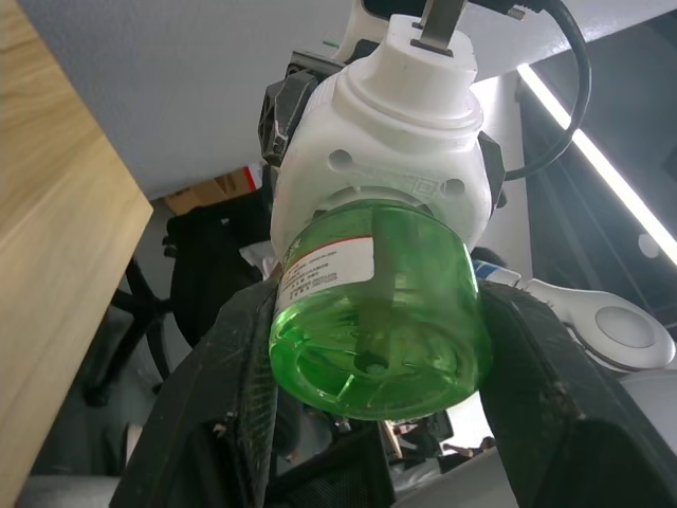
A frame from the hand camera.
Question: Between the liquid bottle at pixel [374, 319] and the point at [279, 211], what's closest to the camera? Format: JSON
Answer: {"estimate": "liquid bottle at pixel [374, 319]"}

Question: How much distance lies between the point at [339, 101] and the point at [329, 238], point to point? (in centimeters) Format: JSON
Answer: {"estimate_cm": 3.2}

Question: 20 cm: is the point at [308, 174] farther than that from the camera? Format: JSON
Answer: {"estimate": false}

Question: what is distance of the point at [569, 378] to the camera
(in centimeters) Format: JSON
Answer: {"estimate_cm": 6.1}

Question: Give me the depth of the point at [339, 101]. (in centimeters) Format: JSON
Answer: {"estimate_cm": 9.2}

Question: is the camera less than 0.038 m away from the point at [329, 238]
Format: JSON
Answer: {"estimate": false}

